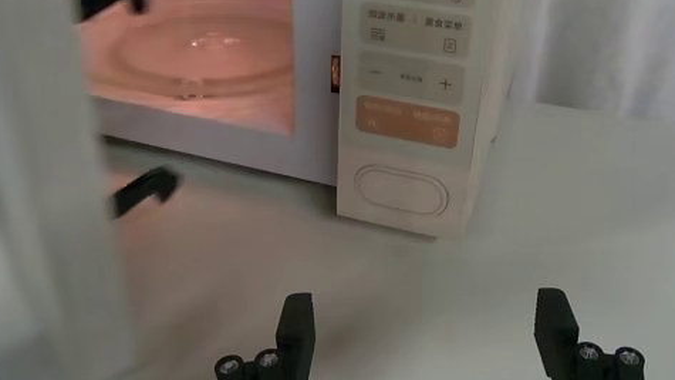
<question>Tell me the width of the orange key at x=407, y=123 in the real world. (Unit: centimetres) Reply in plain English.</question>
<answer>The true width of the orange key at x=407, y=123 is 2.3 centimetres.</answer>
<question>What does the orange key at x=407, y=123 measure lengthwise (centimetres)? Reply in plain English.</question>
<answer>A ruler laid along the orange key at x=407, y=123 would read about 5.9 centimetres.</answer>
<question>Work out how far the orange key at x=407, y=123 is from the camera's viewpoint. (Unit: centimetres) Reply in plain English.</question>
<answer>From where the picture was taken, the orange key at x=407, y=123 is about 31.3 centimetres away.</answer>
